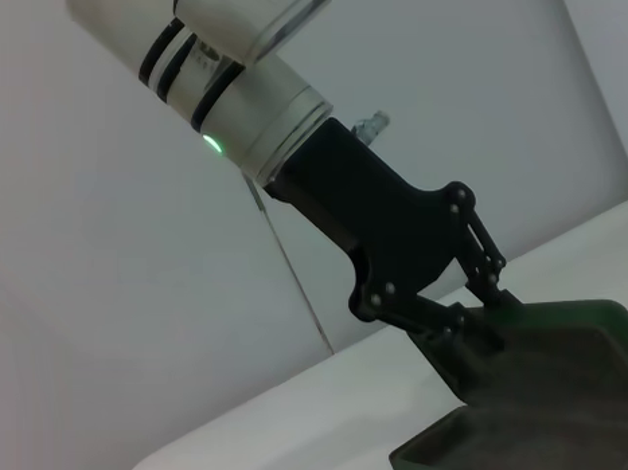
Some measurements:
40 in — is pixel x=131, y=93 closer than that to the camera? Return a boolean.
true

60 in — is pixel x=601, y=292 closer than that to the camera? Return a boolean.
true

10 in — is pixel x=98, y=257 closer than that to the camera? Return a boolean.
false

62 in — is pixel x=219, y=438 closer than that to the camera? Return a boolean.
true

